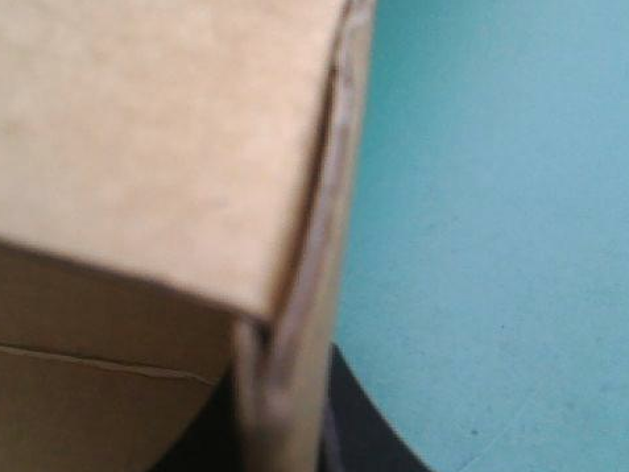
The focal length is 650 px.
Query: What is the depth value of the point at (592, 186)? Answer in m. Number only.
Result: 0.259
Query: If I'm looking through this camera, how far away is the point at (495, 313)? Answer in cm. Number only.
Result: 23.8
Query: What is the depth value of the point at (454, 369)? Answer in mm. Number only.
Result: 230
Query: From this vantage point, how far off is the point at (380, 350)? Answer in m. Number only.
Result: 0.233
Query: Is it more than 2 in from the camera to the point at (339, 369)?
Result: Yes
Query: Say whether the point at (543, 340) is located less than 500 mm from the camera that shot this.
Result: Yes
